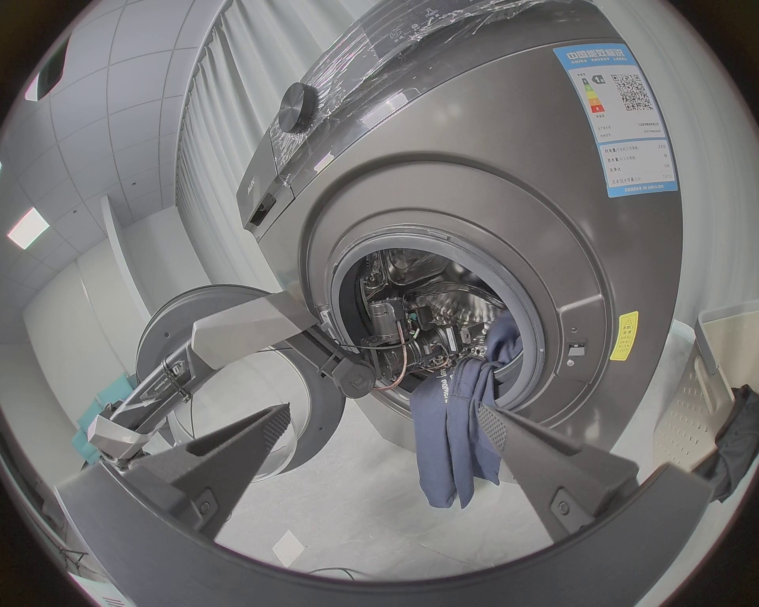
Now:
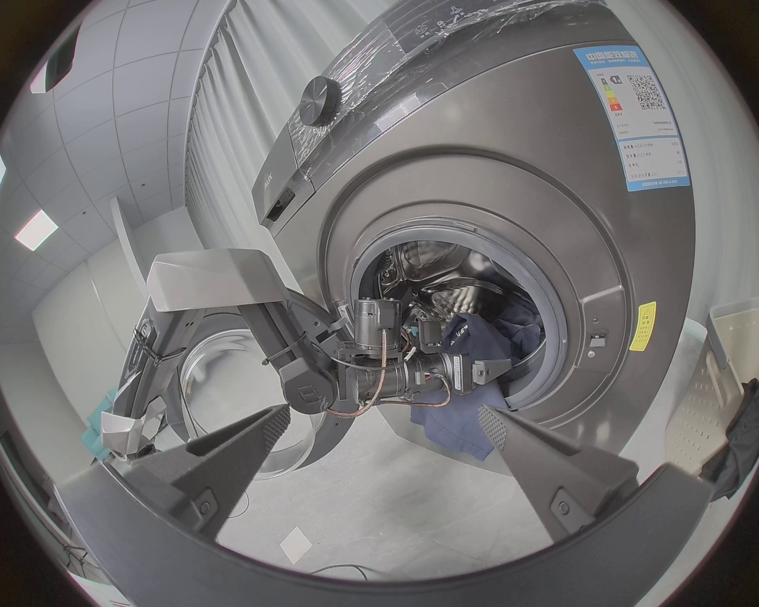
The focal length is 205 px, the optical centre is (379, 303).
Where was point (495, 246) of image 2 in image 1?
[470, 255]
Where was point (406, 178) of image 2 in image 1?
[381, 185]
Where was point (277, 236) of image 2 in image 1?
[261, 240]
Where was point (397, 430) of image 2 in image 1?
[384, 434]
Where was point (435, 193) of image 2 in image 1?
[409, 201]
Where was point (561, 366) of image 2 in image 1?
[539, 375]
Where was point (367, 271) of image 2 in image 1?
[346, 277]
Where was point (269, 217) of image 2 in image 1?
[252, 222]
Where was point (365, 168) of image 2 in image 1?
[341, 175]
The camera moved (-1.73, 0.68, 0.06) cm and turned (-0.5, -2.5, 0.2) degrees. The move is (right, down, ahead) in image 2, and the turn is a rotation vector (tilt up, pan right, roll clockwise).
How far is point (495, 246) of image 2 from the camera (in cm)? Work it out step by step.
Same point in image 1: (470, 255)
Lens distortion: too large to triangulate
Estimated depth ≈ 16.9 cm
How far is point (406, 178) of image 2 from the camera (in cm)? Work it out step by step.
Same point in image 1: (381, 185)
Lens distortion: too large to triangulate
Estimated depth ≈ 18.5 cm
